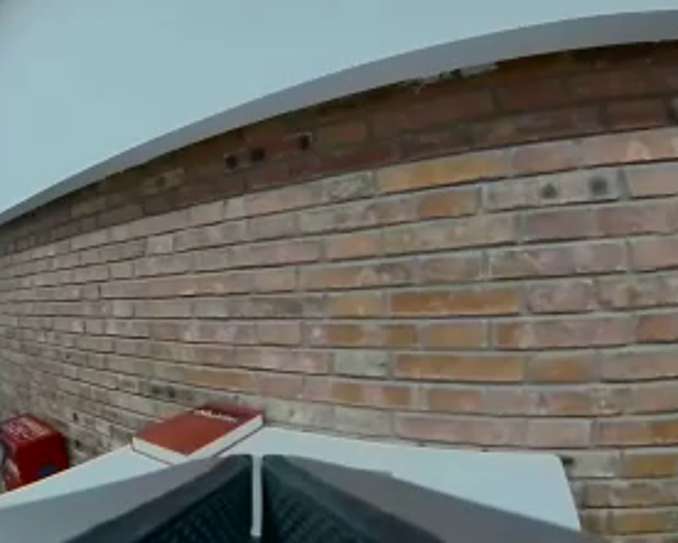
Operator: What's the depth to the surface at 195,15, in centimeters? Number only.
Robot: 66.8
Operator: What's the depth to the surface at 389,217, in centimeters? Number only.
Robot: 68.3
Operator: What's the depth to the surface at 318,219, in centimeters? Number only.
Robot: 73.2
